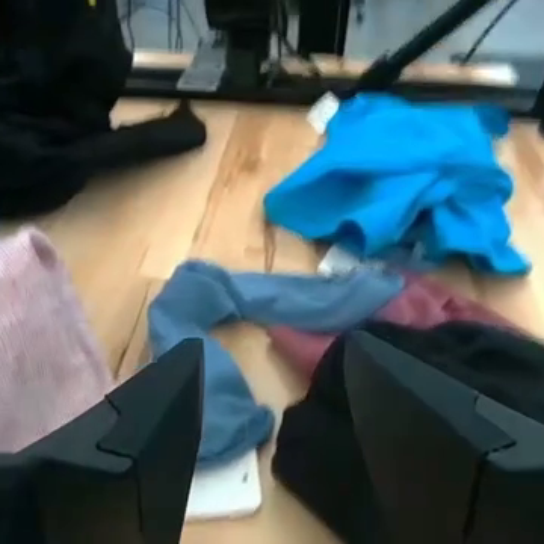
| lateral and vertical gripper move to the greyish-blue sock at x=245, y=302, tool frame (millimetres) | 3 to the left / 76 down |
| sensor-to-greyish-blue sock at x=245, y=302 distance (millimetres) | 337 |
